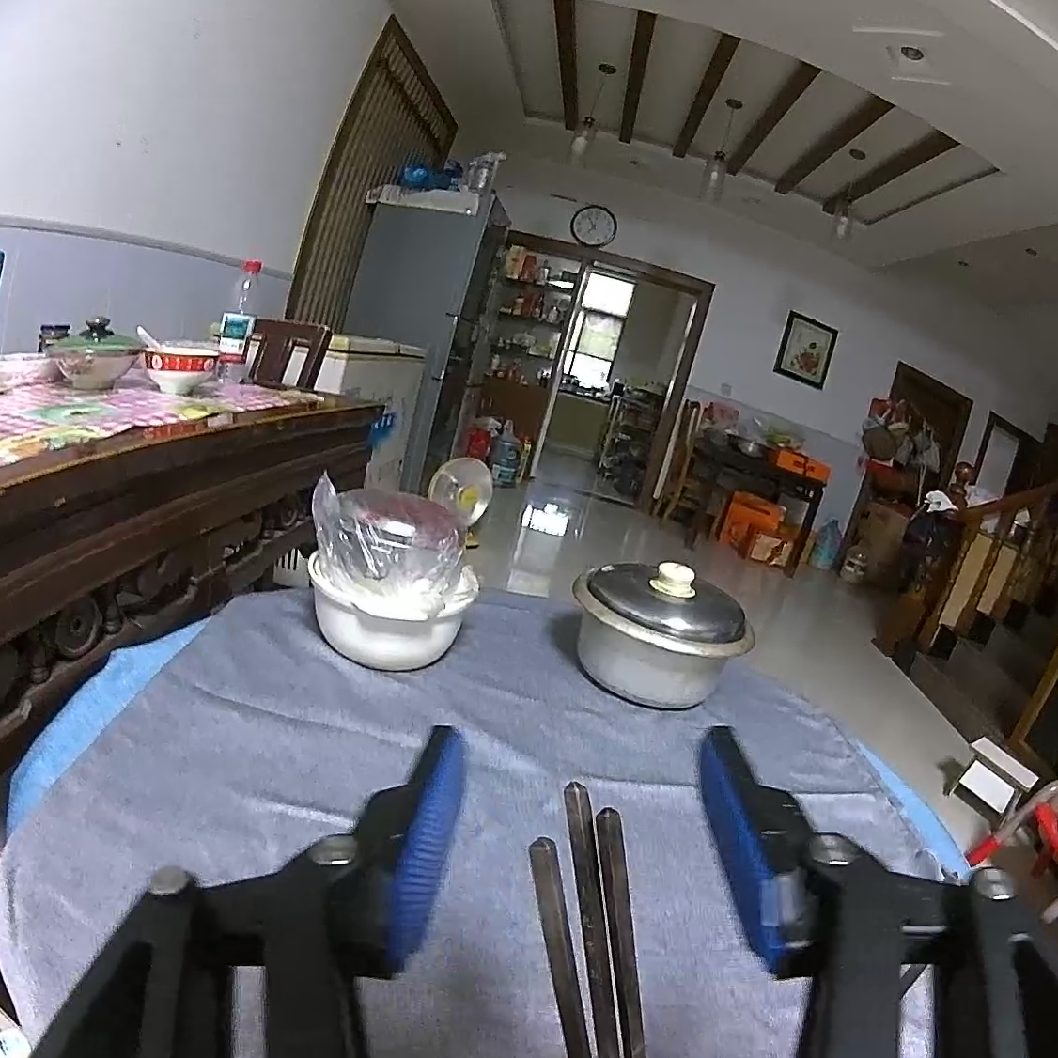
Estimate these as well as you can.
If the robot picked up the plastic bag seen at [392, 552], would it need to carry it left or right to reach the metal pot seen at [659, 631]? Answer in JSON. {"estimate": "right"}
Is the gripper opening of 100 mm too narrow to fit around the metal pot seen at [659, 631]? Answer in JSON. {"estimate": true}
